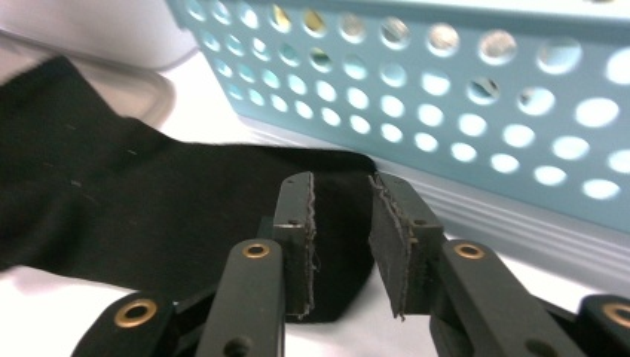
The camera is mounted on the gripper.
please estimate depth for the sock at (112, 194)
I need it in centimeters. About 16.4 centimetres.
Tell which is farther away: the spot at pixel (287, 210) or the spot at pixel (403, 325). The spot at pixel (403, 325).
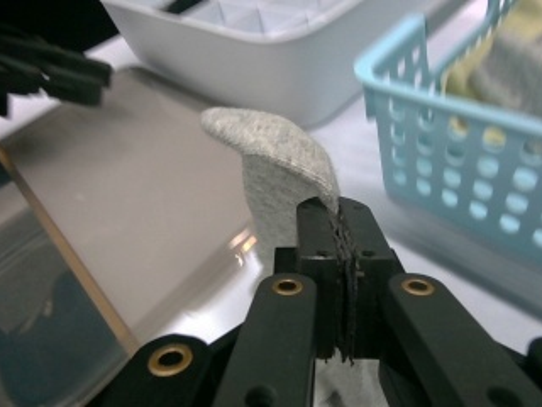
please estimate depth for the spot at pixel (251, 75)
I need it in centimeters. About 26.8 centimetres.
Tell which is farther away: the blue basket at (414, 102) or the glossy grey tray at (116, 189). The glossy grey tray.
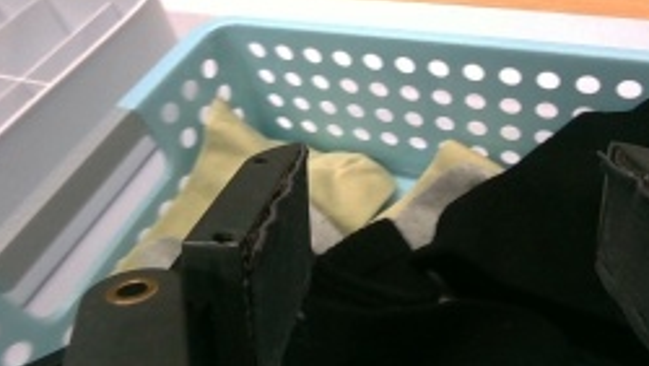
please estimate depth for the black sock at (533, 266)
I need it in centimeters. About 17.8 centimetres.
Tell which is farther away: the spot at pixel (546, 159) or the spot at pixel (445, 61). The spot at pixel (445, 61).
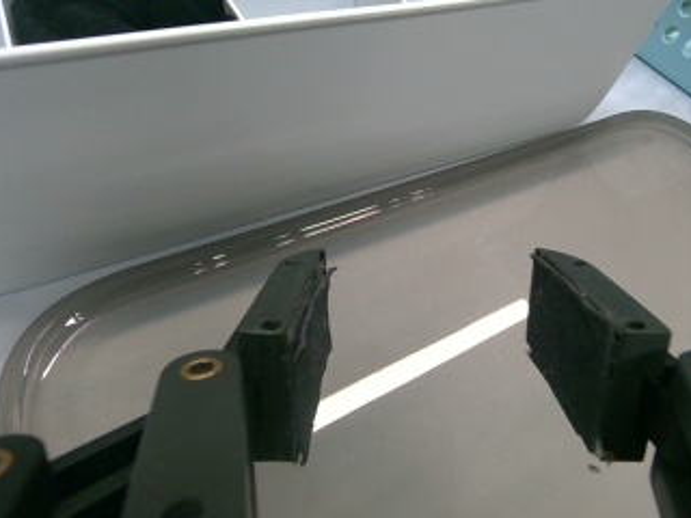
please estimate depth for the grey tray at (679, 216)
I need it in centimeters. About 19.8 centimetres.
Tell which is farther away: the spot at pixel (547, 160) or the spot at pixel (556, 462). The spot at pixel (547, 160).
